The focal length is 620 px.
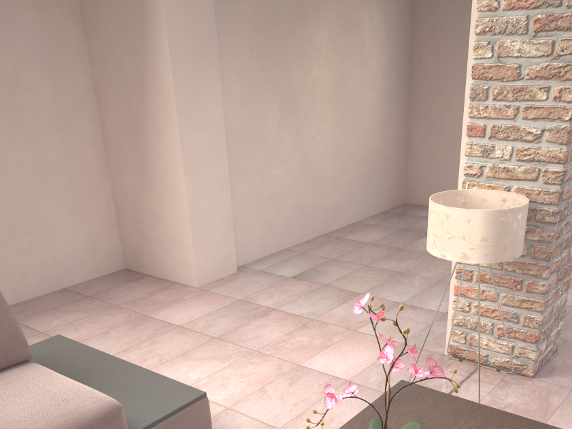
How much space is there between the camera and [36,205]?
4060 mm

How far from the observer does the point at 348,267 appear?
4.41 metres

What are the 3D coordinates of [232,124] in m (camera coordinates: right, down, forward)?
(-0.35, -0.57, 4.36)

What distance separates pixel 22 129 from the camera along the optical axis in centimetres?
398

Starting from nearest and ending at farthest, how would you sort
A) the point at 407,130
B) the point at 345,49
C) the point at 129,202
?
the point at 129,202 → the point at 345,49 → the point at 407,130

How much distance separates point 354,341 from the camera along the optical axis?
3.19m

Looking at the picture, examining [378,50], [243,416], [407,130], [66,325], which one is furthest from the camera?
[407,130]

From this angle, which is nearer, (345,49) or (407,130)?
(345,49)

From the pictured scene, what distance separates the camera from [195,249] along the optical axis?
409 centimetres

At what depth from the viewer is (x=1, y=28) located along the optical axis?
3.86m

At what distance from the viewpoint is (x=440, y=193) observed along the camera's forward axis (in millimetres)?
2655

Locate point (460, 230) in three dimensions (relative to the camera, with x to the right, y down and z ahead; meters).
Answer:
(0.66, 0.06, 2.38)

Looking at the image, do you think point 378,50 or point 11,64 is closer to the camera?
point 11,64

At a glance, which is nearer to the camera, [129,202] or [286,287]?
[286,287]

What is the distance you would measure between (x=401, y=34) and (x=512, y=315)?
3.70 metres

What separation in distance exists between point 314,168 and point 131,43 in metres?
1.69

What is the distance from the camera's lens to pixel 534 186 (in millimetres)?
2584

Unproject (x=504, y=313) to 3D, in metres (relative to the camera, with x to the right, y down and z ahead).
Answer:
(0.99, 0.44, 2.75)

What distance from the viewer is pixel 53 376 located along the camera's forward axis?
2116 mm

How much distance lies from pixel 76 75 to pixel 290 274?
182cm

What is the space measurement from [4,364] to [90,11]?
2621mm

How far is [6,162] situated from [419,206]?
12.2 feet

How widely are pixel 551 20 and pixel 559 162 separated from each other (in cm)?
51
